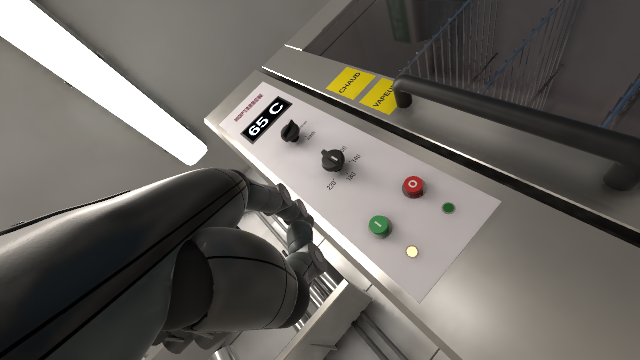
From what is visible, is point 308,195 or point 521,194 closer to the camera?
point 521,194

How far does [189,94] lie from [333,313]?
116.4 cm

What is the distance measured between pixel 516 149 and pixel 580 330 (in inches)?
7.71

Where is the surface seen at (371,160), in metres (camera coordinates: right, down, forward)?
(0.078, -0.030, 0.411)

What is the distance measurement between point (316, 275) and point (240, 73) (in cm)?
145.2

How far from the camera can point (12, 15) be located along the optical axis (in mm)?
795

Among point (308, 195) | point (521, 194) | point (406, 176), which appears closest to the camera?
point (521, 194)

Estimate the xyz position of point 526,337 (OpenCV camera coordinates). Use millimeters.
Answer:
(188, 143, 245)

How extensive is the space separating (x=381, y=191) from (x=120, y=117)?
1174 mm

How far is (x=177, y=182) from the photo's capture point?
99mm

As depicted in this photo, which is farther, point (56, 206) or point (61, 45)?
point (56, 206)

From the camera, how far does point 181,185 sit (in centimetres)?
9.8

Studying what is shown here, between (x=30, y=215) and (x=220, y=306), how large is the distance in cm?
160.1

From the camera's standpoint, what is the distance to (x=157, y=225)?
0.246 ft

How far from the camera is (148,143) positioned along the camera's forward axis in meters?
1.294

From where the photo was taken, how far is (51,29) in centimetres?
85.7

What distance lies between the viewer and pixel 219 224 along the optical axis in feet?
0.334

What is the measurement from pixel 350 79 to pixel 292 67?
0.180m

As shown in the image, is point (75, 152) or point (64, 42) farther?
point (75, 152)

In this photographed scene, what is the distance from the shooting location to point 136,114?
111.0 cm

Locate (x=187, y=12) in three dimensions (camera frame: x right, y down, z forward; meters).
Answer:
(-0.563, -0.711, 1.145)

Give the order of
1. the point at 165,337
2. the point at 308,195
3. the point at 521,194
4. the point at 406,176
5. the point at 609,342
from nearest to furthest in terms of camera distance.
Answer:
the point at 165,337, the point at 609,342, the point at 521,194, the point at 406,176, the point at 308,195

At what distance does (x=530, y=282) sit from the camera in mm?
264
